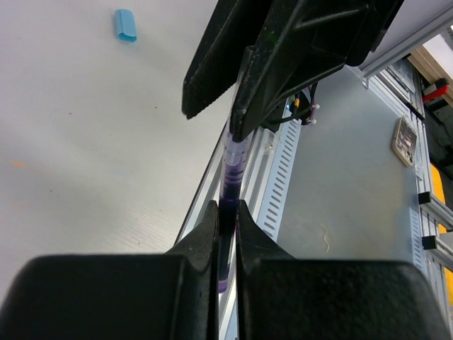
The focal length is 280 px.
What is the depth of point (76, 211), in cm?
26.1
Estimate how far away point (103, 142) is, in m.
0.297
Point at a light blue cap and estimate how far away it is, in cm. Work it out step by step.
Location: (125, 24)
Opposite edges: (115, 25), (135, 25)
Span in the image = 135 − 115 = 20 px
Physical span ≈ 2.5 cm
Distance = focal length × physical span ÷ span in the image = 280 × 2.5 ÷ 20 = 35.0 cm
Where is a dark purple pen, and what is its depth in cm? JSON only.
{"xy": [230, 185], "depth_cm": 12.1}
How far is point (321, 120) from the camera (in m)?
0.540
